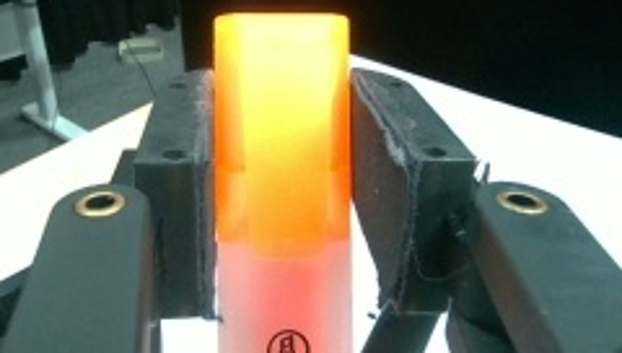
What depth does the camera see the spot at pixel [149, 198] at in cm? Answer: 7.8 centimetres
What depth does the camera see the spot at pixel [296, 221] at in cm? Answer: 10.2 centimetres
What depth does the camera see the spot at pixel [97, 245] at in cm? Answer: 6.5 centimetres
